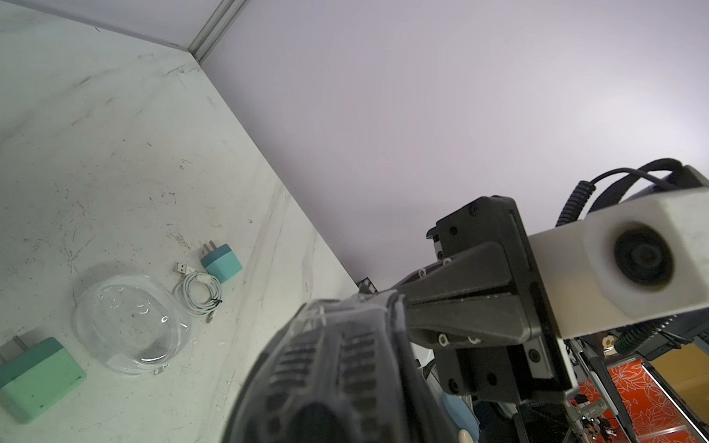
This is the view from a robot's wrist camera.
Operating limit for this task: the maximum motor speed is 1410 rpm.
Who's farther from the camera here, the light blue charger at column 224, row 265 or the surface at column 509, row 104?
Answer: the surface at column 509, row 104
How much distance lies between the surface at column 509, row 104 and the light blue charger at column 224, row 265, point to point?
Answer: around 25.5 inches
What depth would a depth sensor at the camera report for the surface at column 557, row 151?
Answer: around 25.2 inches
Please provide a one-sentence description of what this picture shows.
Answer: The picture shows a robotic gripper beside a pale marbled surface on which lie two plug adapters, a coiled white cable and a round transparent plastic object.
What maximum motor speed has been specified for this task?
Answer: 1410 rpm
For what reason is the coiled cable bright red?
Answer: The coiled cable is white, not bright red.
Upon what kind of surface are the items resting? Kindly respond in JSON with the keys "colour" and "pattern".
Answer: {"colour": "white", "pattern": "marbled"}
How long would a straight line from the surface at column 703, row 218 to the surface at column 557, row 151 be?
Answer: around 26.4 inches
